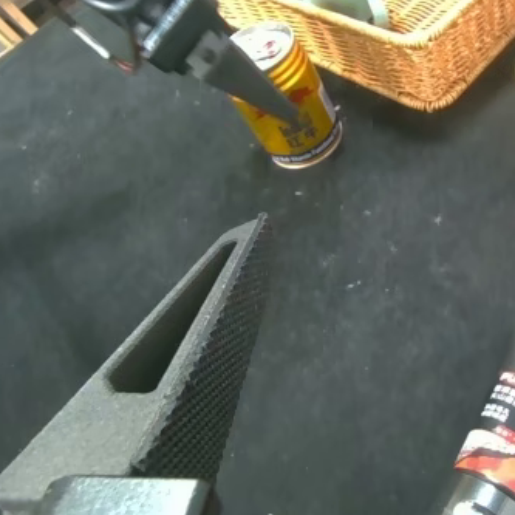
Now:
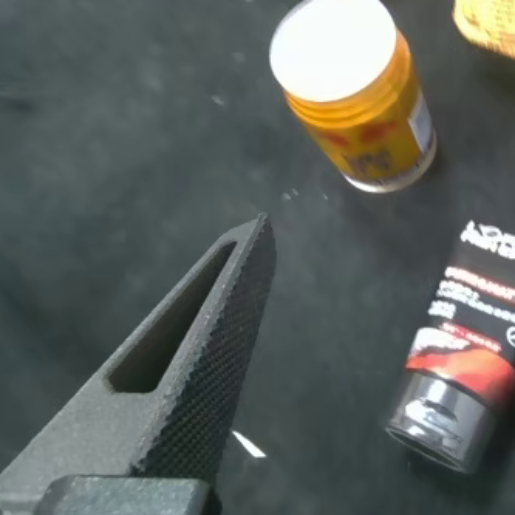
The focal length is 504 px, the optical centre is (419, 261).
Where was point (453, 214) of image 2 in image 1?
[510, 320]
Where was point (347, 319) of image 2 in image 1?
[396, 411]
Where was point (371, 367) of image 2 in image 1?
[416, 463]
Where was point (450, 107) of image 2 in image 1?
[513, 220]
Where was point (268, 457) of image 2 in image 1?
out of view
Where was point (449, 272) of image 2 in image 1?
[504, 377]
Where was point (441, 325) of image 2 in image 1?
[494, 428]
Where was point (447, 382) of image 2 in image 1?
[497, 487]
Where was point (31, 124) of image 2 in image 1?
[131, 198]
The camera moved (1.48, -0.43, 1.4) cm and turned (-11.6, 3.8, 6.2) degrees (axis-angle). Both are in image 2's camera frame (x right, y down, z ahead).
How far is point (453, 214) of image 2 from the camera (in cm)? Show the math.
Match in image 1: (510, 320)
Lens distortion: small
Corrected for the turn = (510, 320) rotated by (11.6, -3.8, -6.2) degrees = (476, 209)
Shift in x = 476 - 453 = 23 px
Pixels from centre = 476 - 419 = 57 px
Depth = (focal length * move right - pixels from centre * move ahead) / shift = (504 * 1.48 - 57 * 1.4) / 23 = (745.92 - 79.8) / 23 = 666.12 / 23 = 29.0 cm
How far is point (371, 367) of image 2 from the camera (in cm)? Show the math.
Match in image 1: (416, 463)
Lens distortion: small
Corrected for the turn = (416, 463) rotated by (11.6, -3.8, -6.2) degrees = (399, 353)
Shift in x = 399 - 371 = 28 px
Pixels from centre = 399 - 419 = -20 px
Depth = (focal length * move right - pixels from centre * move ahead) / shift = (504 * 1.48 - (-20) * 1.4) / 28 = (745.92 - (-28)) / 28 = 773.92 / 28 = 27.6 cm
